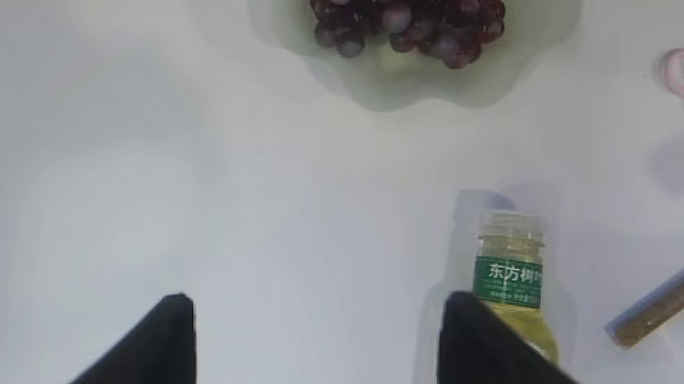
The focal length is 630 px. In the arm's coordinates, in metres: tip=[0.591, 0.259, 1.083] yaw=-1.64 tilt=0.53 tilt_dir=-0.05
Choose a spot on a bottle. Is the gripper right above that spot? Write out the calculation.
Bottle: pixel (511, 280)
Spot straight below the gripper: (312, 292)
Gap right in the image ≈ 0.121 m
Gap up in the image ≈ 0.010 m
Image right, in the arm's axes = (cos(yaw), sin(yaw)) = (cos(-1.64), sin(-1.64)) = (-0.069, -0.998)
Image up, in the arm's axes = (-sin(yaw), cos(yaw)) = (0.998, -0.069)
Move = gap right * image right + gap up * image up = 0.121 * (-0.069, -0.998) + 0.010 * (0.998, -0.069) = (0.002, -0.121) m
Target = tip + move = (0.591, 0.259) + (0.002, -0.121) = (0.593, 0.138) m
Distance to move = sqrt(0.002^2 + (-0.121)^2) = 0.121 m
Lined up (within 0.02 m)? 0.121 >= 0.02, so no
